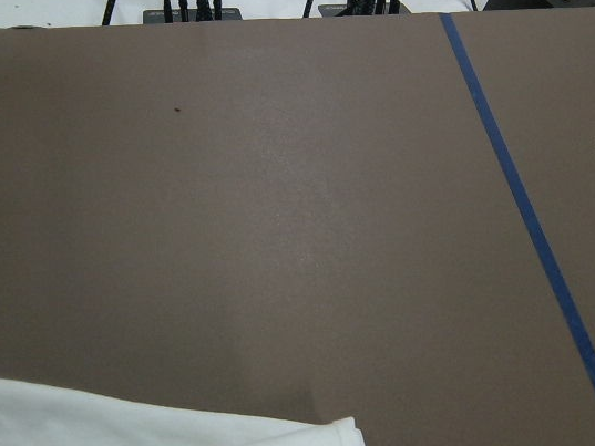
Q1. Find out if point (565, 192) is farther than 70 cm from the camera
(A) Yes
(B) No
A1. B

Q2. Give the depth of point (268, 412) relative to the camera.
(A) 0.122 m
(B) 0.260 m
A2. B

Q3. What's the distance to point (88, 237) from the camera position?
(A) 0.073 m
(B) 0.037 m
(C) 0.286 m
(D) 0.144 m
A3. C

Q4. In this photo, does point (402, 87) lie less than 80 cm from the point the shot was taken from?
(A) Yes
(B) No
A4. A

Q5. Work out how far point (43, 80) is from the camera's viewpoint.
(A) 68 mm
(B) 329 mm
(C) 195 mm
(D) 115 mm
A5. B

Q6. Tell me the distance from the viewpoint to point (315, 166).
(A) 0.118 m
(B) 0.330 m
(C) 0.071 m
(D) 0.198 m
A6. B

